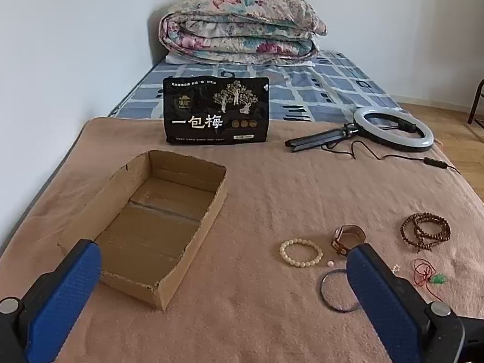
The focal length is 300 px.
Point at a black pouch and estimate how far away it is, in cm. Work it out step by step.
Position in the image: (205, 108)
Endpoints: (163, 110), (268, 110)
Span in the image = 268 − 163 = 105 px
True span ≈ 23.2 cm
Depth = focal length × true span ÷ span in the image = 300 × 23.2 ÷ 105 = 66.3 cm
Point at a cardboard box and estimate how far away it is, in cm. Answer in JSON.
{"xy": [149, 219], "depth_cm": 46.6}
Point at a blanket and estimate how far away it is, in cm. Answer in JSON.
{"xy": [242, 26], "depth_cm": 119.0}
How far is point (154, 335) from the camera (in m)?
0.308
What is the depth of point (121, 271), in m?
0.377
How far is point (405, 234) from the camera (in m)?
0.427
